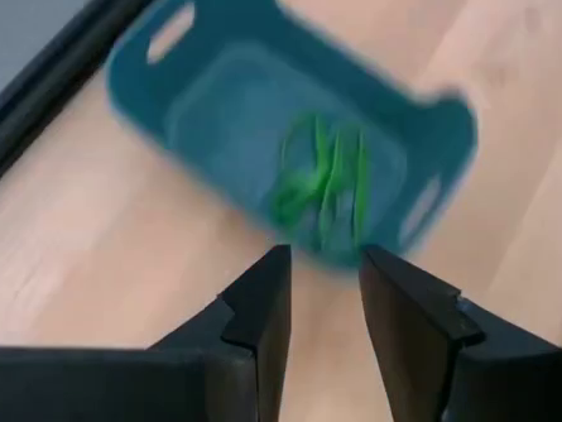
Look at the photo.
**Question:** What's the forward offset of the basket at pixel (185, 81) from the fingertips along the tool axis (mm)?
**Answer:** 133 mm

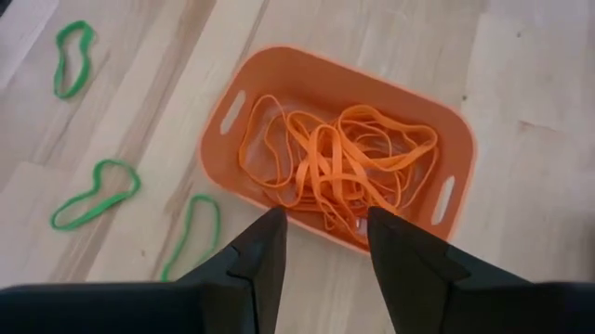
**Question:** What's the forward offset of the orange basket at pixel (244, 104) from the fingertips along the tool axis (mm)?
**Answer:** 116 mm

